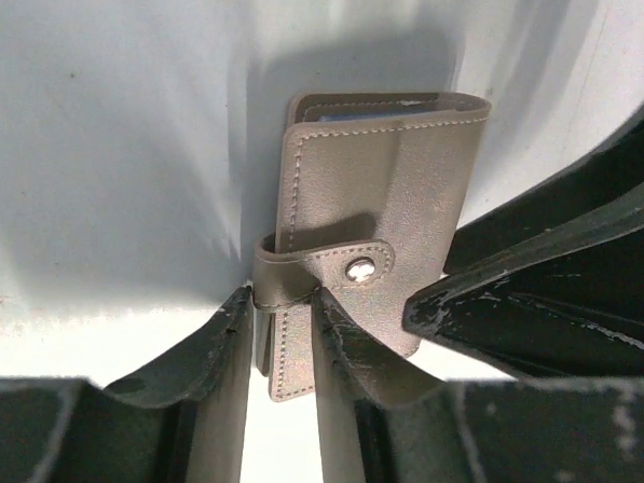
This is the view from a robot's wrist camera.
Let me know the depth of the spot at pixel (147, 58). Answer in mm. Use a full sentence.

From the viewpoint of this photo, the spot at pixel (147, 58) is 99 mm away.

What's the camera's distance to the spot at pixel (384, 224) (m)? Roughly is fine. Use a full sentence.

The spot at pixel (384, 224) appears at a camera distance of 0.15 m.

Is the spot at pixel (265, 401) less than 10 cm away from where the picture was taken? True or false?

false

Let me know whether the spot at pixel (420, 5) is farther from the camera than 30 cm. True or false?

false

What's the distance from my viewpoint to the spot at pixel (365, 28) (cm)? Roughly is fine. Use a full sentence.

The z-distance from the camera to the spot at pixel (365, 28) is 13 cm.

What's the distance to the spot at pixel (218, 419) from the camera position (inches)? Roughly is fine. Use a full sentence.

The camera is separated from the spot at pixel (218, 419) by 3 in.

